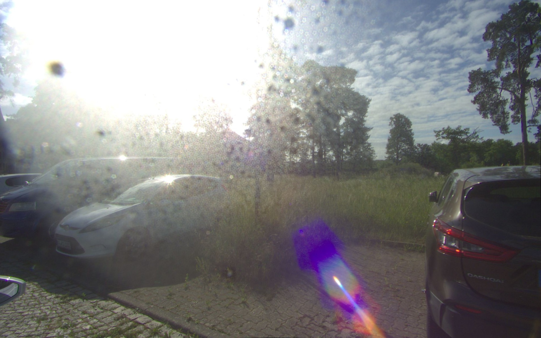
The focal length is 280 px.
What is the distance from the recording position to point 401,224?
6469 mm

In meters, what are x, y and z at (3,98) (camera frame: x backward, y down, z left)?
(-35.88, -9.47, 34.65)

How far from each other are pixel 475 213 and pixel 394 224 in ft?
15.2

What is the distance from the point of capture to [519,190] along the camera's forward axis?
200cm

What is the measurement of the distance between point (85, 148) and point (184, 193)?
40.2m

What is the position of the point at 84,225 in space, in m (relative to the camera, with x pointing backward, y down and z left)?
(-4.69, 0.83, 3.17)

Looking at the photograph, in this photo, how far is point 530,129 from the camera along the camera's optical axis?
1346 inches

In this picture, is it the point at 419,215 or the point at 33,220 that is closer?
the point at 33,220

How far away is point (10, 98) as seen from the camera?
3622 centimetres

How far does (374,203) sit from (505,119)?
40.4 metres

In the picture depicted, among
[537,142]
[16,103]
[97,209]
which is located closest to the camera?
[97,209]

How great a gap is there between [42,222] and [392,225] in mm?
7790

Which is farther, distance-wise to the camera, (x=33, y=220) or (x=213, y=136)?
(x=213, y=136)

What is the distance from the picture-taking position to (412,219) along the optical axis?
21.4 ft

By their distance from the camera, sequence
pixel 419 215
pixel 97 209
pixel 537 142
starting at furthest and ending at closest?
pixel 537 142
pixel 419 215
pixel 97 209

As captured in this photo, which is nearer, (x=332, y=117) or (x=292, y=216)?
(x=292, y=216)

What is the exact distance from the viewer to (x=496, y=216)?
6.59 ft

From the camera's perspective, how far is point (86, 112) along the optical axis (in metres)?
26.6

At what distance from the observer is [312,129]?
1941 inches

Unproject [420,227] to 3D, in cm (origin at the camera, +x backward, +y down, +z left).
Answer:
(-613, 114, -332)

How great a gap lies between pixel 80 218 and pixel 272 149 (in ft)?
46.0

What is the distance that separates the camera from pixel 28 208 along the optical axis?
227 inches

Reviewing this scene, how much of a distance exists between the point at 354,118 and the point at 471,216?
1955 inches
